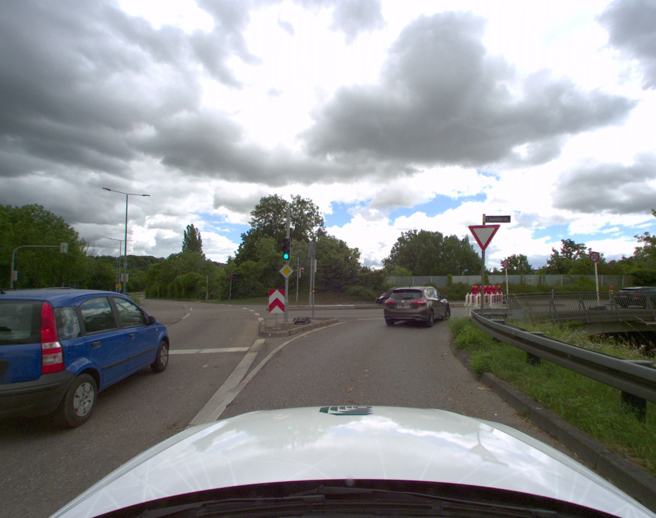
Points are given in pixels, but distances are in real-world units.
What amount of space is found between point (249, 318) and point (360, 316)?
5.42m

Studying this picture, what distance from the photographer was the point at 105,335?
13.7 feet

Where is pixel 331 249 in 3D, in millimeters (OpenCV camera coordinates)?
(512, -983, 33865)

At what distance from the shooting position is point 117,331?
4491 millimetres

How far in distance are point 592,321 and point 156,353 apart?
1863 centimetres

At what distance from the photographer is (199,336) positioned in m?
10.1

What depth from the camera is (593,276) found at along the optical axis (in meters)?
32.5

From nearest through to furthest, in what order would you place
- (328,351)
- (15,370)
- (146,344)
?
1. (15,370)
2. (146,344)
3. (328,351)

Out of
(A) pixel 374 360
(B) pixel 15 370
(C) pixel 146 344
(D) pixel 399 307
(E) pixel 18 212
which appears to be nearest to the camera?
(B) pixel 15 370

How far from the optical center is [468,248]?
5153 centimetres

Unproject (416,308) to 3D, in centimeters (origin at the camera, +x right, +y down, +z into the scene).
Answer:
(317, 175, 1121)

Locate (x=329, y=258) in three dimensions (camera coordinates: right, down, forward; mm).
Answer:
(230, -42, 32212)

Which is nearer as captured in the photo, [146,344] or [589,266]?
[146,344]

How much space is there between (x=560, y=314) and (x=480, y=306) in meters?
6.96

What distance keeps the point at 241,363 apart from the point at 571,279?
38277mm

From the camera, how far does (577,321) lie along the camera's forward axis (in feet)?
48.6

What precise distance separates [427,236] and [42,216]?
5512 cm

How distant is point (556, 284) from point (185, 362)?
38566mm

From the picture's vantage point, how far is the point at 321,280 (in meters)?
32.1

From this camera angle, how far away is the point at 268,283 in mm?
33517

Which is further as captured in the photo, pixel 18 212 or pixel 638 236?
pixel 18 212

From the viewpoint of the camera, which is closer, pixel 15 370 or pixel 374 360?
pixel 15 370

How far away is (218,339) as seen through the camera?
31.3ft
